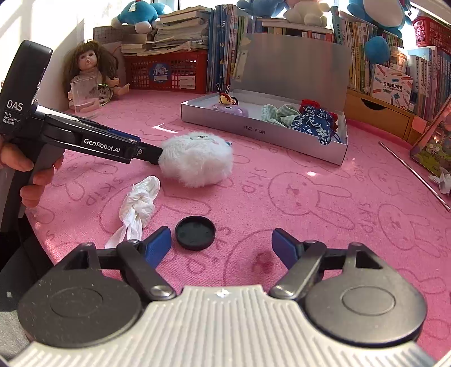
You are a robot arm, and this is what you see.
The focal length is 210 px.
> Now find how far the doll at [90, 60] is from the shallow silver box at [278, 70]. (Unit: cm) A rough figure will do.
56 centimeters.
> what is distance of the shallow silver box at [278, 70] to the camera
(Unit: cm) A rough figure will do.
50 centimeters.
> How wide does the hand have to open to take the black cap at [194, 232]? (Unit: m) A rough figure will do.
0.03 meters.
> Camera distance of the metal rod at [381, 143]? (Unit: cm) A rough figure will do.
38 centimeters.
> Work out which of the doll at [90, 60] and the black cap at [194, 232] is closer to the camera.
The black cap.
